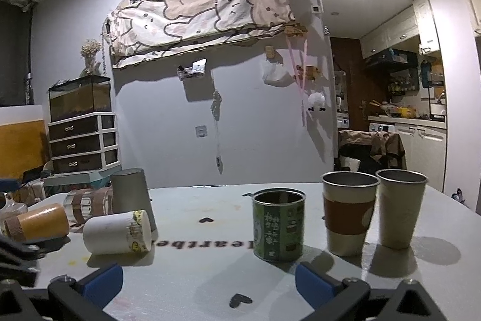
**Question:** Give me the width of the green tin seen at x=278, y=208, please.
Options: 3 cm | 4 cm | 6 cm | 10 cm
**Answer:** 6 cm

**Question:** Please determine how far apart the white cup seen at x=125, y=233 and the green tin seen at x=278, y=208 are.
Options: 36 cm | 21 cm
**Answer:** 21 cm

**Question:** Between the green tin seen at x=278, y=208 and the white cup seen at x=125, y=233, which is further from where the shot was taken?
Options: the green tin | the white cup
**Answer:** the white cup

**Question:** For this image, determine the depth of the beige cup seen at x=349, y=194.
Options: 8 cm | 15 cm | 29 cm
**Answer:** 29 cm

